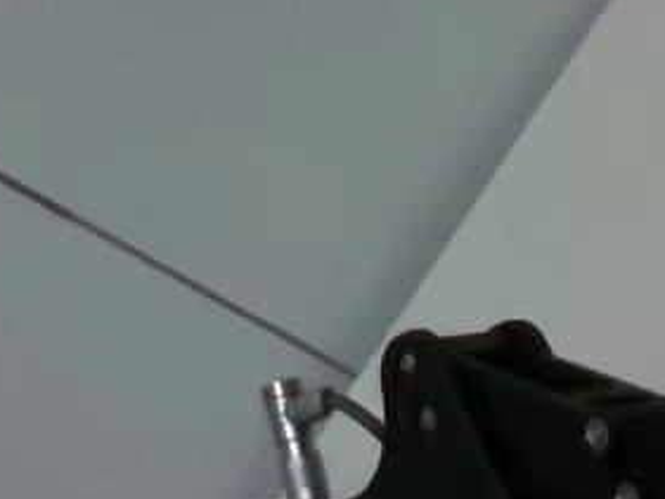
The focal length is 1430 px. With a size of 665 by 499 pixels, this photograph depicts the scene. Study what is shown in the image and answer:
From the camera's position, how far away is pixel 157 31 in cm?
65.7

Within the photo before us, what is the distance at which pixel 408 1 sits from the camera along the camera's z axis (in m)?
0.693

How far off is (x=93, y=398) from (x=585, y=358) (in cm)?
24.8

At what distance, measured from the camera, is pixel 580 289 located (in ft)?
2.018

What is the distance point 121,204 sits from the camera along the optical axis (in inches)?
26.67

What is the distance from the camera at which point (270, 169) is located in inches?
27.46

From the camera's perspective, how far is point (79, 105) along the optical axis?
65.5 cm

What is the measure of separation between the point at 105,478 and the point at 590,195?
0.276 meters

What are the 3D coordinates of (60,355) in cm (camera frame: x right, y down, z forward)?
(-13.1, 5.1, 69.1)

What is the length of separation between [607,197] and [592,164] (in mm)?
26

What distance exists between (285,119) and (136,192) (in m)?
0.080

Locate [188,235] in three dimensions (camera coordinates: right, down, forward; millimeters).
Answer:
(-70, -7, 694)

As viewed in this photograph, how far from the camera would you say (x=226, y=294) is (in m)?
0.710

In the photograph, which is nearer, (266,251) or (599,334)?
(599,334)

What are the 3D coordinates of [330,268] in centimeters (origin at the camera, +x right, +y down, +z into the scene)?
(-0.1, 1.0, 72.5)

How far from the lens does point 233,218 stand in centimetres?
69.9

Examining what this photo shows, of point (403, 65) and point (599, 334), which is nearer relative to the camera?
point (599, 334)

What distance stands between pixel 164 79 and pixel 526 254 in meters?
0.186

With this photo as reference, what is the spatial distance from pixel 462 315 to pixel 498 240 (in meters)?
0.040

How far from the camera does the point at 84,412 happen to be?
0.705 metres
